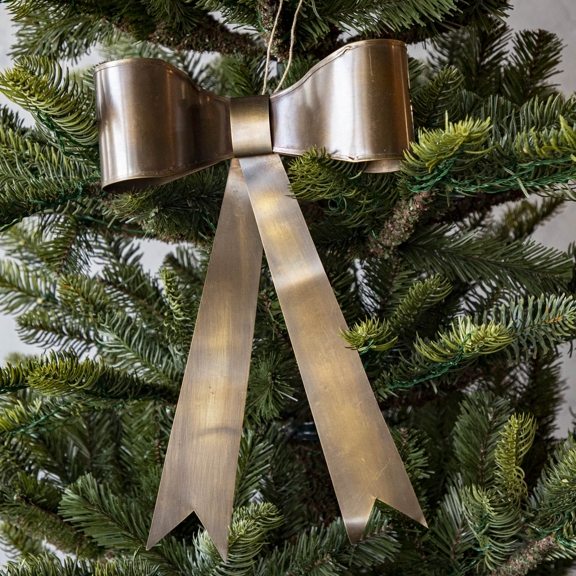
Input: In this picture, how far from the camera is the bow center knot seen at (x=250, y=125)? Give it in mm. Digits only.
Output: 515
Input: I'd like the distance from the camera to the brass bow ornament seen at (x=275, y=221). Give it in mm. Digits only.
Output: 523
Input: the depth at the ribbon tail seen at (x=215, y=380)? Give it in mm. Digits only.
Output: 517
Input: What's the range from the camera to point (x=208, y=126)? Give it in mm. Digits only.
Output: 520
